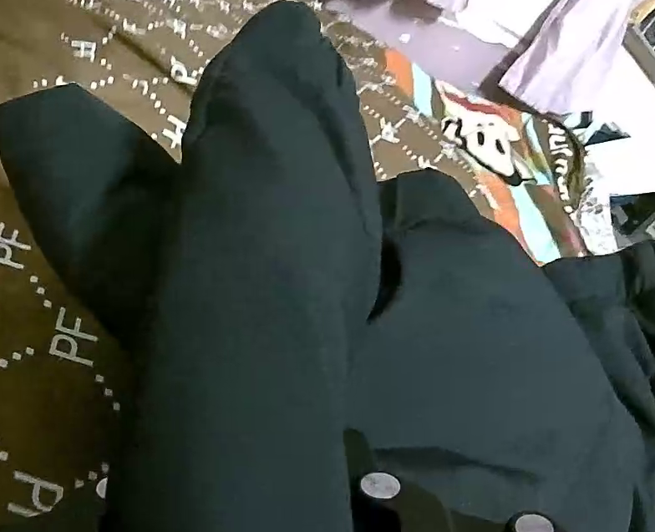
How far away from the viewer does the dark padded garment at column 266, row 230 sit? Measure in mm. No need to be exact. Format: JSON Answer: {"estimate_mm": 107}
Check whether the distance from the camera to point column 5, row 215 is below 200 millimetres. Format: JSON Answer: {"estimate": false}
camera to point column 449, row 88 distance pls
Measure in mm. No need to be exact. Format: JSON Answer: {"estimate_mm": 1213}
What's the as-the-crow-flies distance from point column 168, row 408 to point column 594, row 211? Measure in mm. No need to be exact. Format: JSON Answer: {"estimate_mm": 1515}
Depth check: which is nearer the camera, point column 357, row 76 or point column 195, row 368? Format: JSON Answer: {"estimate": "point column 195, row 368"}
how far is the dark padded garment at column 266, row 230 from point column 357, row 76 in real life
Measure in mm. No need to be exact. Format: JSON Answer: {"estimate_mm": 710}
camera to point column 168, row 408 distance pls
Measure in mm. No need to be exact. Format: JSON Answer: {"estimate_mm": 82}
Find the distance between point column 594, row 211 and the camera. Measure in mm. No need to be exact. Format: JSON Answer: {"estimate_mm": 1349}
